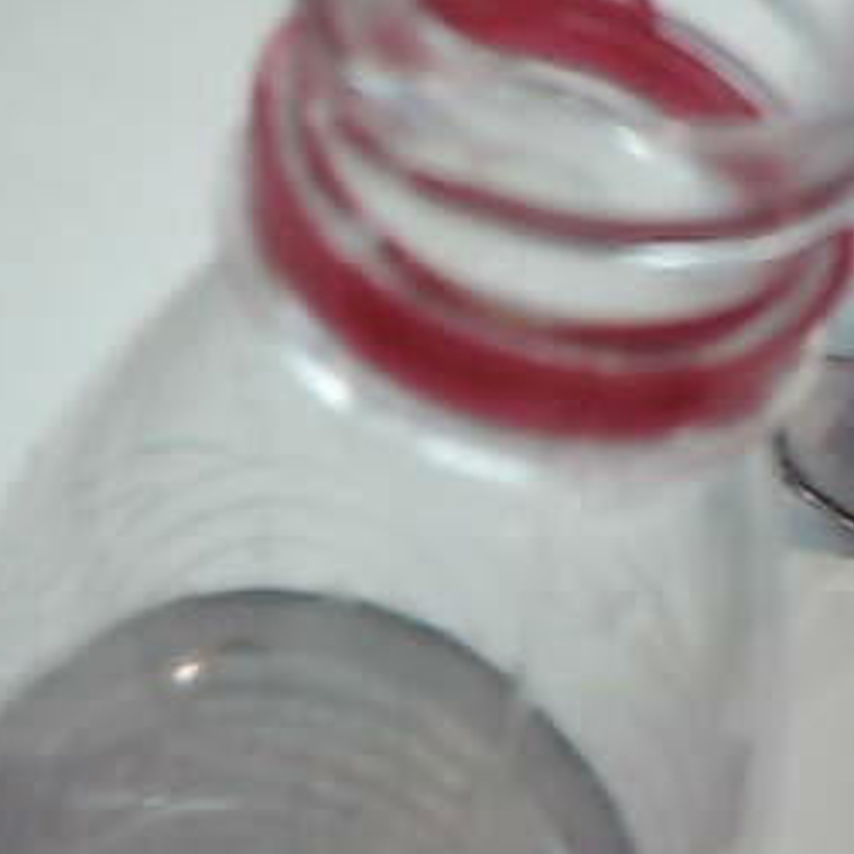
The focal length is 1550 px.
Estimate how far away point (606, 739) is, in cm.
30.2
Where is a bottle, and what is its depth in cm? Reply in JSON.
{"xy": [343, 756], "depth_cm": 28.3}
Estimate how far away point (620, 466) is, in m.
0.355
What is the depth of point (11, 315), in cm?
34.8
